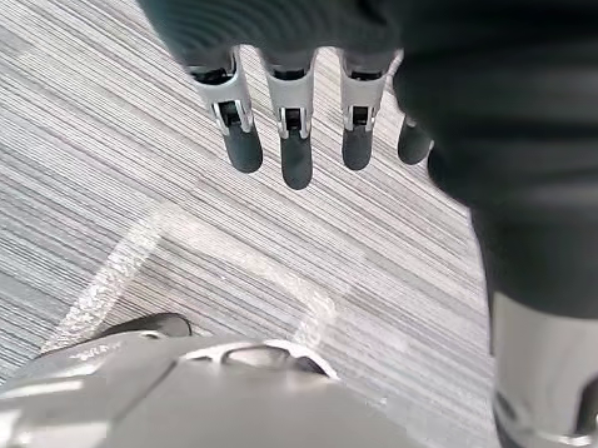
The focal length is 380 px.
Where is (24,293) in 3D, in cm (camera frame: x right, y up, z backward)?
(-31.5, -8.0, -44.9)

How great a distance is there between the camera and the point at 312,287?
0.543 metres

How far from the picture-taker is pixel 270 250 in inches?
21.10

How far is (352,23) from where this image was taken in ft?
0.226

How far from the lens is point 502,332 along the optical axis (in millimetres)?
71

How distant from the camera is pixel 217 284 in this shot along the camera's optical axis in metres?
0.507

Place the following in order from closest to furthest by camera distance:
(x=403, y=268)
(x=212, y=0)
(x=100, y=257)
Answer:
1. (x=212, y=0)
2. (x=100, y=257)
3. (x=403, y=268)

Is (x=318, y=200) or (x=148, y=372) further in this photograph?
(x=318, y=200)

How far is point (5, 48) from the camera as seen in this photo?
1.625 feet

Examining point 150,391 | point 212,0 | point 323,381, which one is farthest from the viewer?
point 323,381

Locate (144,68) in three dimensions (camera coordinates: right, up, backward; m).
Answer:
(-0.213, 0.215, -0.537)

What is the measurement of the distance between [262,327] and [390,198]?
0.288 metres

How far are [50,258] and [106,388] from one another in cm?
41.8

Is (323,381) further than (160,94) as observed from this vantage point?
No

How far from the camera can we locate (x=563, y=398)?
2.64 inches

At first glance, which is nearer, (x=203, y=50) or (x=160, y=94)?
(x=203, y=50)

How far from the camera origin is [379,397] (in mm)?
540

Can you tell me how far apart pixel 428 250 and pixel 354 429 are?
494 millimetres

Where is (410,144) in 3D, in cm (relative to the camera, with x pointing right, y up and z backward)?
(5.0, 3.6, -16.7)

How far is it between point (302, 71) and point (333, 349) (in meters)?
0.467

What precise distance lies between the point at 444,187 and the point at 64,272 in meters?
0.507

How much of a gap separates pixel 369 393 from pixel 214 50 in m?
0.546

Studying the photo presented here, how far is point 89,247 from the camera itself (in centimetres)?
47.6
